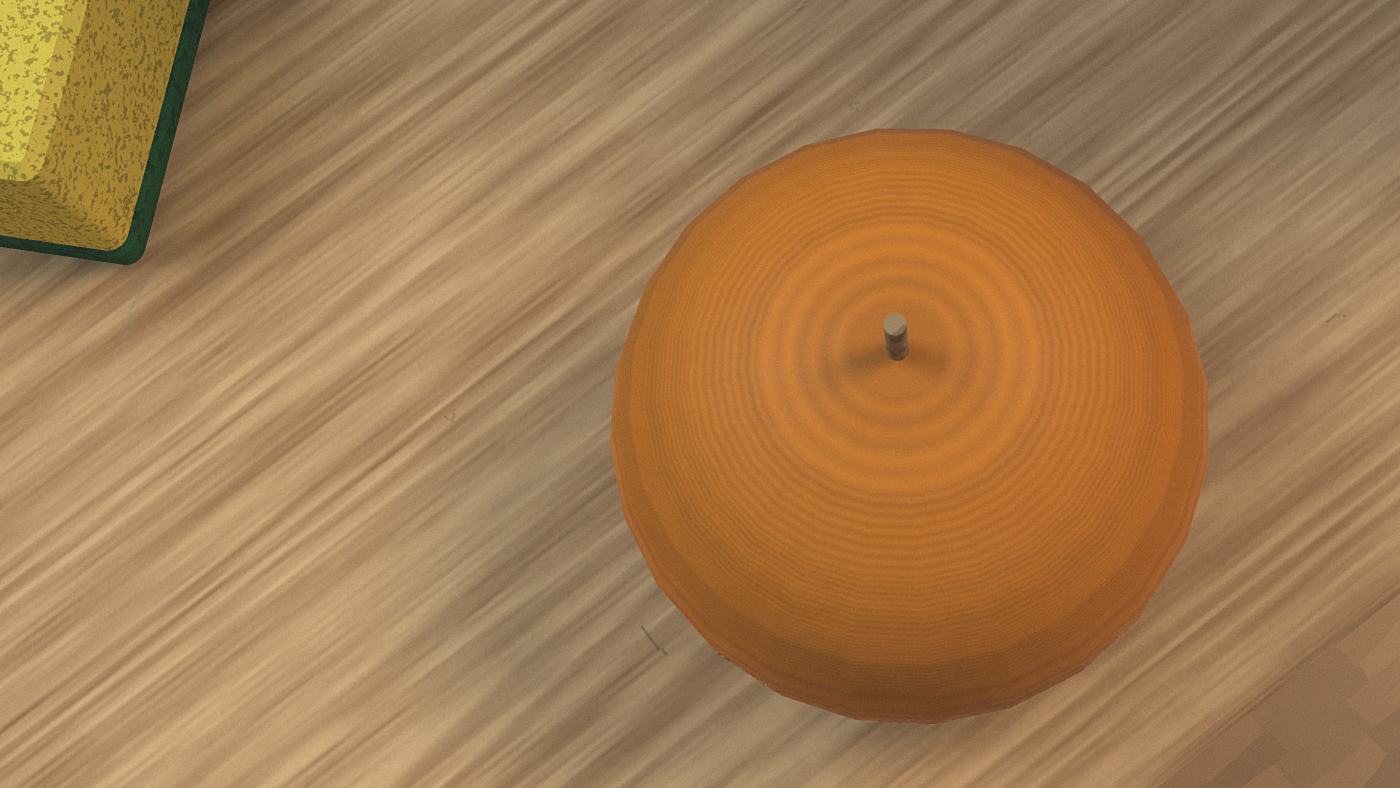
**Question:** Please report the distance between the lens and the spot at (1396, 675). Reply in plain English.
**Answer:** Close to 970 millimetres.

**Question:** Please report the distance between the lens and the spot at (773, 150). Reply in plain English.
**Answer:** Close to 311 millimetres.

**Question:** Please report the distance between the lens and the spot at (668, 593). Reply in plain English.
**Answer:** Close to 254 millimetres.

**Question:** Please report the distance between the lens and the spot at (845, 249). Reply in plain English.
**Answer:** Close to 234 millimetres.

**Question:** Please report the distance between the lens and the spot at (865, 691). Reply in plain English.
**Answer:** Close to 242 millimetres.

**Question:** Please report the distance between the lens and the spot at (935, 425). Reply in plain English.
**Answer:** Close to 226 millimetres.

